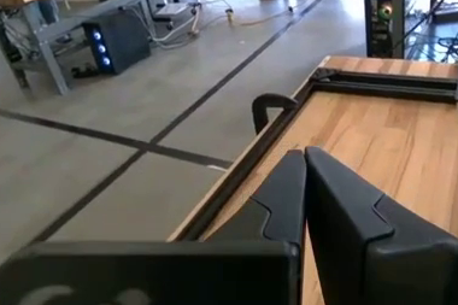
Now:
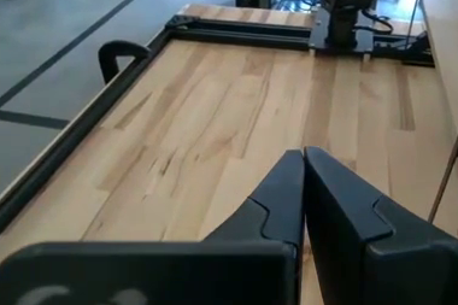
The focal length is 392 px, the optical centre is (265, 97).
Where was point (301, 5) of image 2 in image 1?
[437, 47]
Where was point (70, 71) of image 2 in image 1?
[214, 112]
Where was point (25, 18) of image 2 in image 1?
[179, 65]
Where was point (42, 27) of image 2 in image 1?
[192, 72]
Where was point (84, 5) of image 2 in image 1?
[226, 52]
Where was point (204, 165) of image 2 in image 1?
hidden
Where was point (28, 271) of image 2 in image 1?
on the gripper
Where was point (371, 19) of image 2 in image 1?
out of view
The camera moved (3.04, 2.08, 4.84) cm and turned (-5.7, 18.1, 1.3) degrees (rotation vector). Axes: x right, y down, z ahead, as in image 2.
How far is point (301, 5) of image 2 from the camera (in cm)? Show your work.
In image 1: (437, 47)
Lens distortion: small
Without the rotation = (437, 47) rotated by (5.7, -18.1, -1.3) degrees = (303, 10)
Shift in y = 10 - 5 = 5 px, too small to triangulate
Depth ≈ 269.9 cm
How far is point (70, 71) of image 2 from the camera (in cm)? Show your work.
In image 1: (214, 112)
Lens distortion: small
Without the rotation = (214, 112) rotated by (5.7, -18.1, -1.3) degrees = (78, 75)
Shift in x = 78 - 70 = 8 px, too small to triangulate
Depth ≈ 233.6 cm
